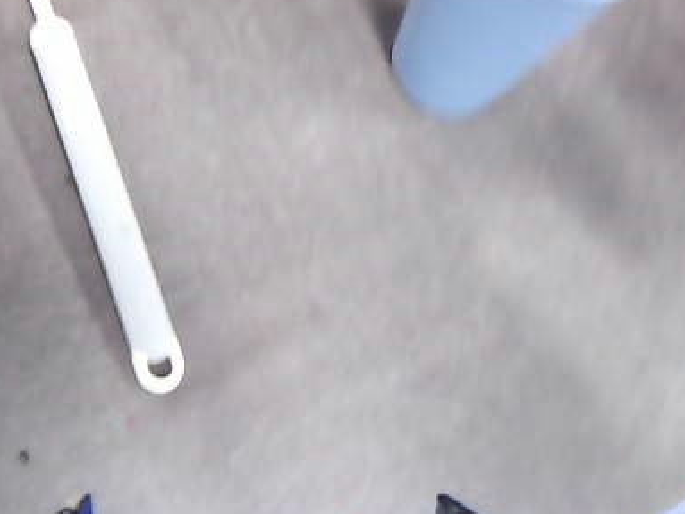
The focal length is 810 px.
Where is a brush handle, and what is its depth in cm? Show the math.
Pixel: (154, 350)
Opposite edges: (48, 15), (167, 392)
Size in the image = √((167 - 48)² + (392 - 15)²) = 395 px
Real size ≈ 17.8 cm
Depth = focal length · real size / size in the image = 810 · 17.8 / 395 = 36.5 cm
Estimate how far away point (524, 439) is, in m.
0.37
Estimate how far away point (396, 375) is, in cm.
36.2
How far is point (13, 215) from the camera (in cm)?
34.4
